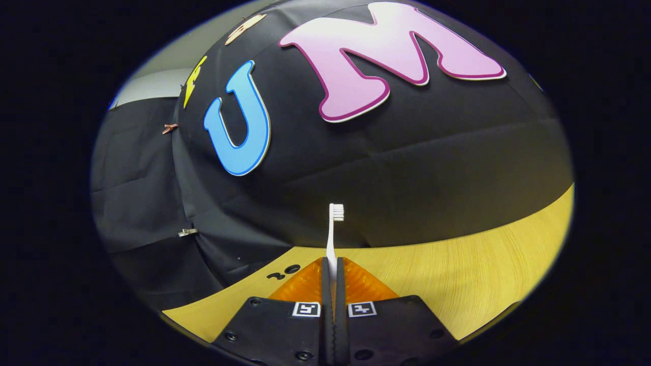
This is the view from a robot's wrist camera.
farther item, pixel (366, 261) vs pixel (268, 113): pixel (366, 261)
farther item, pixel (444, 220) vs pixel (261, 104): pixel (261, 104)
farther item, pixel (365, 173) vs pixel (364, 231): pixel (364, 231)
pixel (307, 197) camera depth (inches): 14
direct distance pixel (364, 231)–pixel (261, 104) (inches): 15
